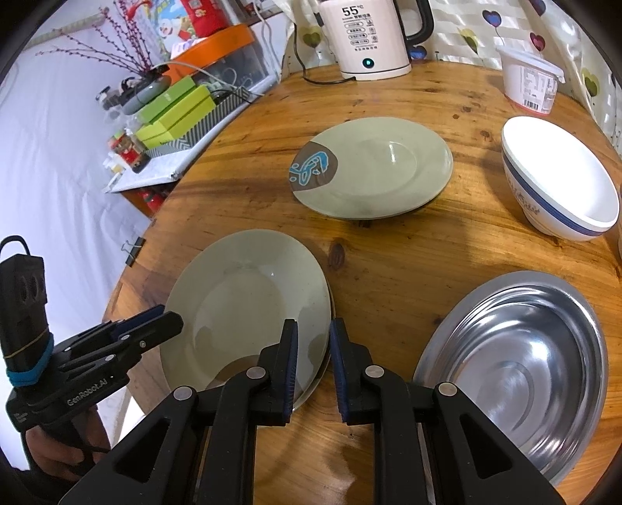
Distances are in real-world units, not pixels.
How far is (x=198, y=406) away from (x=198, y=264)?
15.0 cm

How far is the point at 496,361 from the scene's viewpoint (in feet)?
0.327

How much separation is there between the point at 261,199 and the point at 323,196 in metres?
0.080

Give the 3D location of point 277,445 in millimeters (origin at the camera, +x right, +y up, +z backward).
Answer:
(-22, -119, -123)

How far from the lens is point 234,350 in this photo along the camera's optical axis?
0.155 m

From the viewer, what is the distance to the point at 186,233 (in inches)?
10.52

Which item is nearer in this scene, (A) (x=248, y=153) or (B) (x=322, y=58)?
(A) (x=248, y=153)

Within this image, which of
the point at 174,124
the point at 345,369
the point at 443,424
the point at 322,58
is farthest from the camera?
the point at 322,58

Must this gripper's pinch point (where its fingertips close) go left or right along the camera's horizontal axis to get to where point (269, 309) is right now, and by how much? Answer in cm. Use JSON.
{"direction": "left", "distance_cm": 2.9}

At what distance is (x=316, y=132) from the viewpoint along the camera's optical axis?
0.277 meters

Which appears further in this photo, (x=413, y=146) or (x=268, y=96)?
(x=268, y=96)

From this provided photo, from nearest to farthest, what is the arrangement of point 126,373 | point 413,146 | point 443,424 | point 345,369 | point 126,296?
point 443,424, point 345,369, point 126,373, point 413,146, point 126,296

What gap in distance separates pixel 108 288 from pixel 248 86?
1.075 metres

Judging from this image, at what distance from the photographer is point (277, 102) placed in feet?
1.284

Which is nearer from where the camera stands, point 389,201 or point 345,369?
point 345,369

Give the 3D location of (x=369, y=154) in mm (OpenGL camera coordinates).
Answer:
(57, 105, -209)

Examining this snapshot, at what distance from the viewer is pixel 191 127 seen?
413 mm

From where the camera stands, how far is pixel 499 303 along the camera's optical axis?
92 millimetres

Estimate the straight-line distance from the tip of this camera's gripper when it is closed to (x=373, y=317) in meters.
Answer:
0.043

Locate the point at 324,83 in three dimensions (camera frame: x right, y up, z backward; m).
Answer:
(0.025, 0.342, -0.359)

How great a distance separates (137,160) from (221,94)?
32.7 centimetres

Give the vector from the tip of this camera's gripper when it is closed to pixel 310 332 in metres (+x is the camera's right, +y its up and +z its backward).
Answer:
(-0.001, -0.003, -0.004)

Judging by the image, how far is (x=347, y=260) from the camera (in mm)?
173

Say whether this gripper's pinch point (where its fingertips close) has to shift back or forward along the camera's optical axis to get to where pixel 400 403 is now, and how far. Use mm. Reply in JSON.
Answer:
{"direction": "back", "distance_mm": 70}

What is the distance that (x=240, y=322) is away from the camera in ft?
0.538

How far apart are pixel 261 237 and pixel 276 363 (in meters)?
0.112

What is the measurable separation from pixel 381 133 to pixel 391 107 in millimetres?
97
